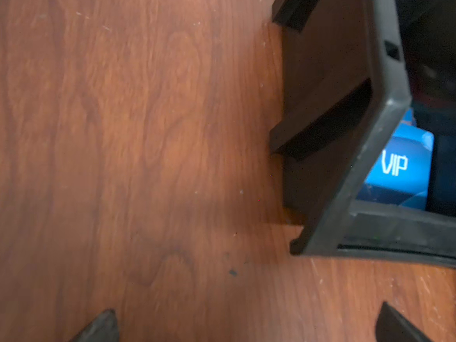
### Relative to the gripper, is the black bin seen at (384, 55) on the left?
no

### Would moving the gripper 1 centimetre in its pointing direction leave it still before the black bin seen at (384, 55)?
yes

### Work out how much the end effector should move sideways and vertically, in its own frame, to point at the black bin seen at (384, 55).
right by 0.043 m, up by 0.080 m

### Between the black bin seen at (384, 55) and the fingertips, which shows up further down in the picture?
the fingertips

